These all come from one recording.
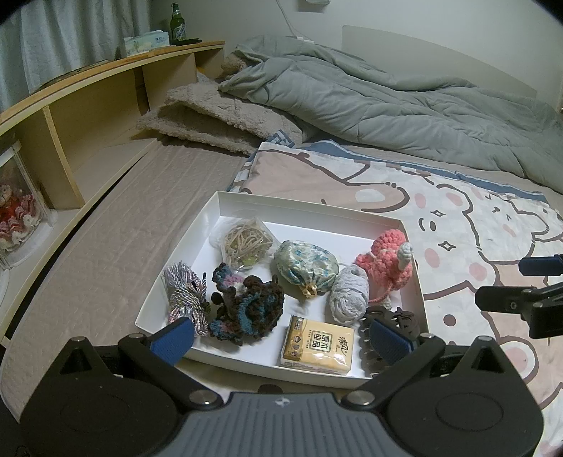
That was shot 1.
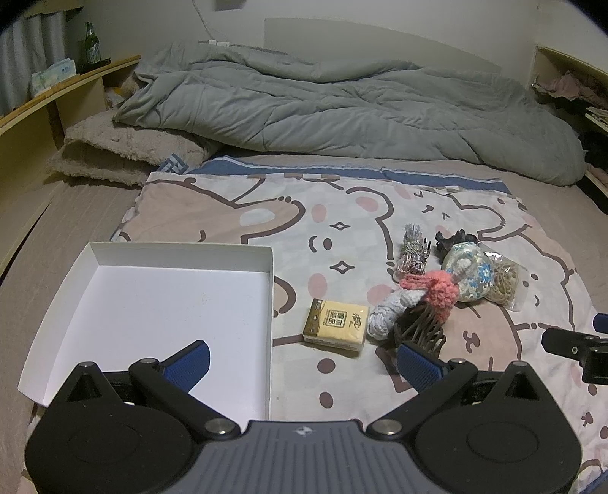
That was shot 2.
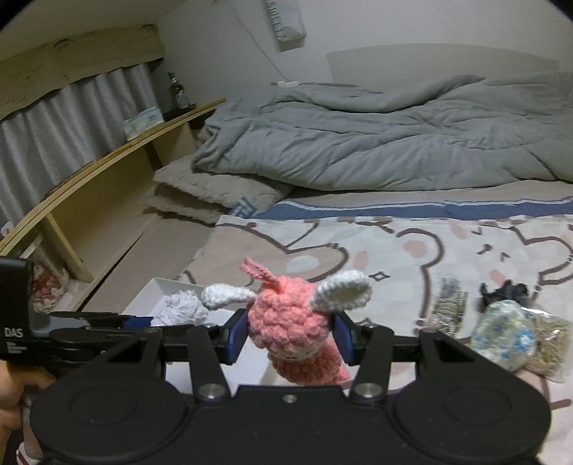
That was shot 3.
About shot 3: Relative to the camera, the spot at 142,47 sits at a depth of 36.6 inches.
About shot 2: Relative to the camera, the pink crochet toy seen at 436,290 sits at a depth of 11.8 inches.
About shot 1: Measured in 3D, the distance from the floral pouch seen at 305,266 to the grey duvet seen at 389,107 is 26.8 inches.
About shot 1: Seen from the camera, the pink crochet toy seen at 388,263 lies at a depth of 12.3 inches.
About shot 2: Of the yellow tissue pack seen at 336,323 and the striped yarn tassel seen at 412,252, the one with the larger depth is the striped yarn tassel.
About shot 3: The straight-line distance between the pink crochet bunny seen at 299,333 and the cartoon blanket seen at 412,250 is 15.5 inches.
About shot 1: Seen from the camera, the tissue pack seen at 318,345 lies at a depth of 10.2 inches.
